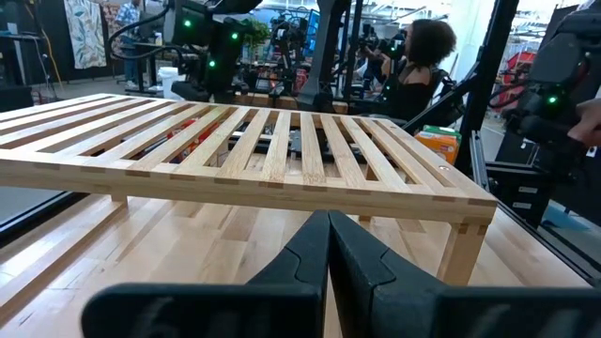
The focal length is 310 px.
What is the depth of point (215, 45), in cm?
53.4
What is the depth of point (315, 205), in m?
0.194
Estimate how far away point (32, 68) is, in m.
3.611
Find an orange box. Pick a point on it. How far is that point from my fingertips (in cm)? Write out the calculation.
Where the fingertips would meet: pixel (330, 224), depth ≈ 11.0 cm
Orange box: pixel (443, 145), depth ≈ 66.7 cm
Forward = object depth − fingertip depth = 66.7 − 11.0 = 55.7 cm
Right of the fingertips ≈ 30.0 cm
Down from the fingertips ≈ -7.8 cm
Distance = √(forward² + right² + down²) = √(55.7² + 30.0² + (-7.8)²) = 63.7 cm
